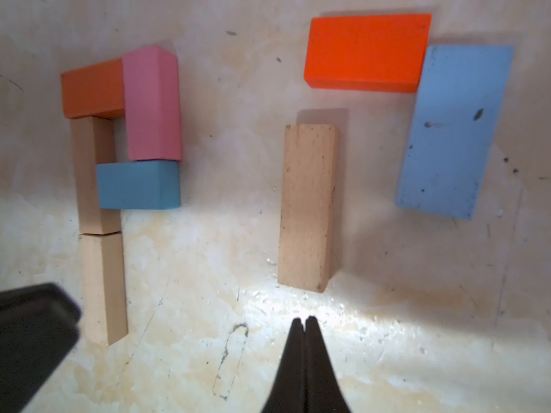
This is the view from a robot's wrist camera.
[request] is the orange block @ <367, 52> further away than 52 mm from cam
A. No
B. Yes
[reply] B. Yes
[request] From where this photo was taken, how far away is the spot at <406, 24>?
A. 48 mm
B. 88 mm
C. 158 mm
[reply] B. 88 mm
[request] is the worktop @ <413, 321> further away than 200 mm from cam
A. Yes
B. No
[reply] B. No
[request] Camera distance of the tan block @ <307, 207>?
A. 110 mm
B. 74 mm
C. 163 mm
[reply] A. 110 mm
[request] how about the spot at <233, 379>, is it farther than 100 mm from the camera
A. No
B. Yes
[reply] B. Yes
